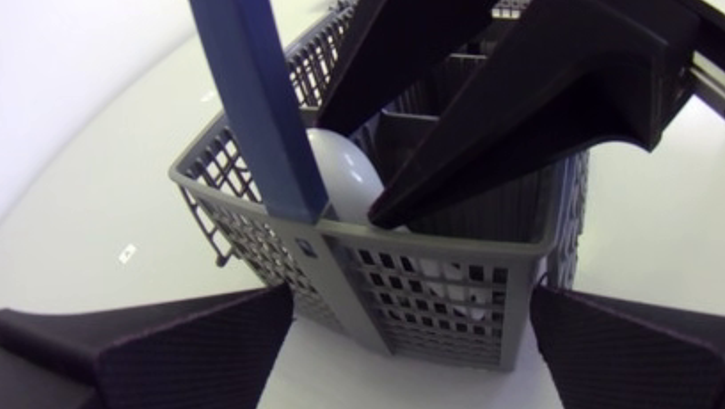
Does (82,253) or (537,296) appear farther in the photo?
(82,253)

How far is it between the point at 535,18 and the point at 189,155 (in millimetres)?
145

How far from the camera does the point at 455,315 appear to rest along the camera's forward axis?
13.9 cm

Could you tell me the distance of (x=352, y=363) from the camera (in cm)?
20.8

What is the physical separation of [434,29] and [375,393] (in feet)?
0.566

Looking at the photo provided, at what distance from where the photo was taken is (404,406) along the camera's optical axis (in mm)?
185

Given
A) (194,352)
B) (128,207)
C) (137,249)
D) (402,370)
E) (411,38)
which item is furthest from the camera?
(128,207)

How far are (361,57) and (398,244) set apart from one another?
0.059 m

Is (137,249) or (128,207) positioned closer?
(137,249)

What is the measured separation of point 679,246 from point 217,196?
256 millimetres

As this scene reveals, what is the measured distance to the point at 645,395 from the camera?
0.159ft

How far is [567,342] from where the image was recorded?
0.268ft

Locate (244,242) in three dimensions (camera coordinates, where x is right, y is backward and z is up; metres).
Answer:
(-0.051, -0.169, -0.017)

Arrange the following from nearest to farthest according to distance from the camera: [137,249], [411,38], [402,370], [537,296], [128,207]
[537,296] < [411,38] < [402,370] < [137,249] < [128,207]

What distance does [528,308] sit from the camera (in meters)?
0.118

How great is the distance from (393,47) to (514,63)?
5.6 cm

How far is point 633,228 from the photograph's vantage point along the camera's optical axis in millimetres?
212

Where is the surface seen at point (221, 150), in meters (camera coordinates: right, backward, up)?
(-0.066, -0.178, 0.024)

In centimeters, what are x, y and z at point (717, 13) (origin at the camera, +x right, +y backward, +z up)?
(7.7, -5.5, 4.3)

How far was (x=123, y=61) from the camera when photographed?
0.590 m

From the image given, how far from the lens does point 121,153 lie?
44.0 cm

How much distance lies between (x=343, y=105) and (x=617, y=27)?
8.9 cm

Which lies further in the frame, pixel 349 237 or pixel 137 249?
pixel 137 249
